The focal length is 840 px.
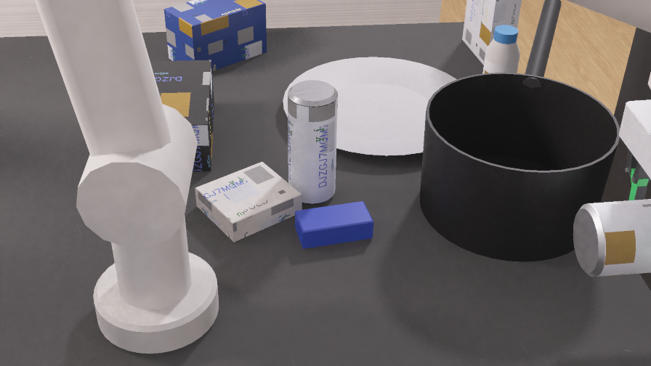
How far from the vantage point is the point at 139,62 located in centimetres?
62.8

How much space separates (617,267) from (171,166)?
393mm

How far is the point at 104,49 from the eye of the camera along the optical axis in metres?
0.603

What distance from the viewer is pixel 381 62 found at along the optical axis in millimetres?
1188

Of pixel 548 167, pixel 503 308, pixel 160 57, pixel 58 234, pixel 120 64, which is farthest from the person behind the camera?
pixel 160 57

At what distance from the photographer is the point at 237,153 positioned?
1020 millimetres

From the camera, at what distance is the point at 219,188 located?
91.6cm

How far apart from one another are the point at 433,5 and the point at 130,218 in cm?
110.0

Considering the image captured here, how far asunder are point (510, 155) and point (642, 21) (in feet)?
1.365

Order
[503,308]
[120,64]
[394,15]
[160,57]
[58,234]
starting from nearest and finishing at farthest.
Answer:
1. [120,64]
2. [503,308]
3. [58,234]
4. [160,57]
5. [394,15]

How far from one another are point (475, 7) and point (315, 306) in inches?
23.76

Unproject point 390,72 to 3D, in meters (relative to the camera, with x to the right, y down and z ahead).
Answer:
(0.091, -0.154, 1.173)

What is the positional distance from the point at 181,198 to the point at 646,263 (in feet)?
1.327

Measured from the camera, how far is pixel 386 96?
44.58 inches

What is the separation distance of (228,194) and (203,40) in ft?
1.078

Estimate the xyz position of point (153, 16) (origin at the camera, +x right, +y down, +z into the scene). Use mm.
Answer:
(-325, -316, 1584)

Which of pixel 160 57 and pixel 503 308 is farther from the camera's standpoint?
pixel 160 57

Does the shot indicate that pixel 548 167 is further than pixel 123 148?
Yes

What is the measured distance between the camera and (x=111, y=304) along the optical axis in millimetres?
754

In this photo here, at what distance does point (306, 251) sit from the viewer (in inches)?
34.37

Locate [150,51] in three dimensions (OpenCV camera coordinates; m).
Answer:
(-0.259, -0.195, 1.236)

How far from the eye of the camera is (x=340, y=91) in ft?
3.739

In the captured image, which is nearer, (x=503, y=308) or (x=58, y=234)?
(x=503, y=308)
